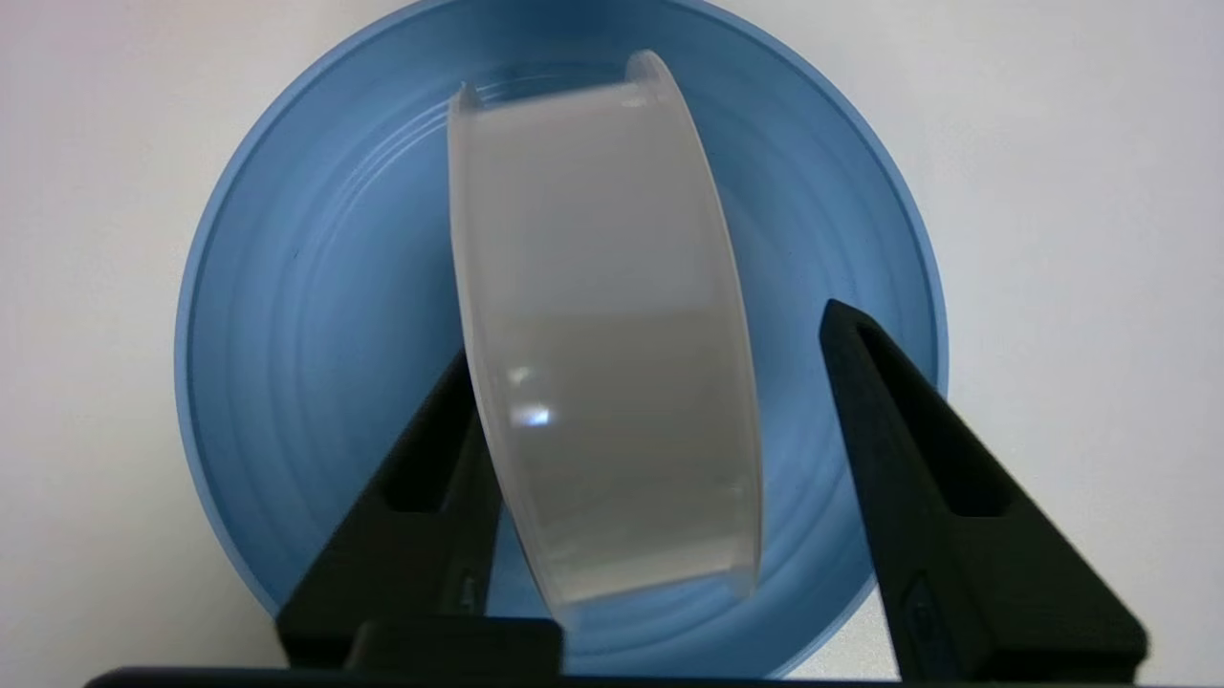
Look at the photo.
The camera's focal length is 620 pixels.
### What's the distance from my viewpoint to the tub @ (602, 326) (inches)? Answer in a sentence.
The z-distance from the camera to the tub @ (602, 326) is 3.5 inches.

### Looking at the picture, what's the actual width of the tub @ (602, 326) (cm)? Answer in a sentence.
For the tub @ (602, 326), the width is 4.1 centimetres.

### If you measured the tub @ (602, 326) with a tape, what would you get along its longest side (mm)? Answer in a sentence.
The maximum extent of the tub @ (602, 326) is roughly 86 millimetres.

